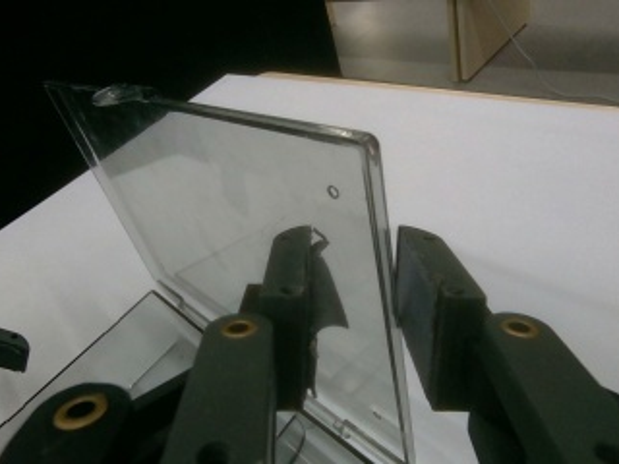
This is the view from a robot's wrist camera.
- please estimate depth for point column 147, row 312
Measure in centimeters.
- 25.6 centimeters
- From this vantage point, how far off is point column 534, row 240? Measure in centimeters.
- 25.6 centimeters
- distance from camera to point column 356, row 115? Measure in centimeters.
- 43.1 centimeters
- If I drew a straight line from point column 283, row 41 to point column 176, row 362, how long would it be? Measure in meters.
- 1.059 meters
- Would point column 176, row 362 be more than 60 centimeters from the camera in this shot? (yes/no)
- No
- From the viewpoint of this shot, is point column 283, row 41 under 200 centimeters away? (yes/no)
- Yes
